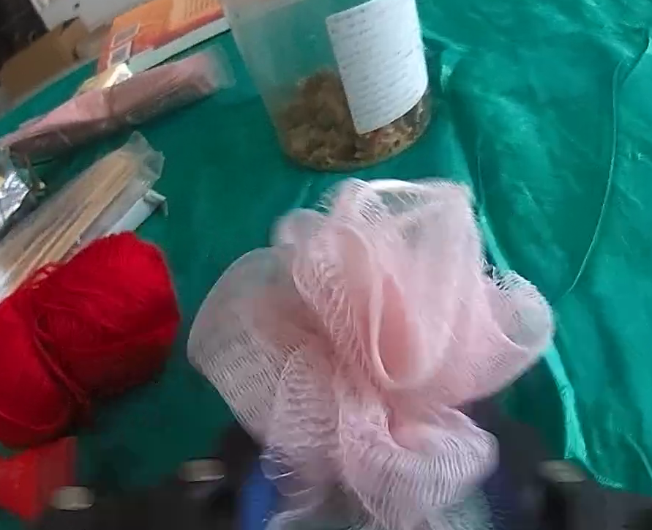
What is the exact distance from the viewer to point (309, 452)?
0.292 ft

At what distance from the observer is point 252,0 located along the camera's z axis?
148mm

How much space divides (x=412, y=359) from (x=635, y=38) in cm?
28.0

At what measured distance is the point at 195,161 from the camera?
25.8 centimetres

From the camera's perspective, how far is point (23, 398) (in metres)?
0.14

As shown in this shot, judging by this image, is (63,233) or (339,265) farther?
(63,233)

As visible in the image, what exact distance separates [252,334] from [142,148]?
0.20 meters

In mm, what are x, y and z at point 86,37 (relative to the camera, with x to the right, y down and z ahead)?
(-1554, -1416, 2309)

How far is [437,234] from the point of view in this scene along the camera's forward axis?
105mm

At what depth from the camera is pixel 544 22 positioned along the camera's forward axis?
25.0 cm

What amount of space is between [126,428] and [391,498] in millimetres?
134

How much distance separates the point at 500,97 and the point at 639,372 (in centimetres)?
15.6

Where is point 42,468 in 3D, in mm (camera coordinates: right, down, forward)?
(-116, 79, 142)

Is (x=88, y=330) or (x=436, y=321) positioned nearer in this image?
(x=436, y=321)

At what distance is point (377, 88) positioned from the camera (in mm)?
170

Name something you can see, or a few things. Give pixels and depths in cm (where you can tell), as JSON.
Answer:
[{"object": "red yarn ball", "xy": [66, 332], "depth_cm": 15.1}, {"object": "pink mesh bath pouf", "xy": [374, 324]}, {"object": "black-lidded clear jar", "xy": [323, 32]}]

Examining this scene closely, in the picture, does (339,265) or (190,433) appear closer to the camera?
(339,265)

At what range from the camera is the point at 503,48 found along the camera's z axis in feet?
0.79
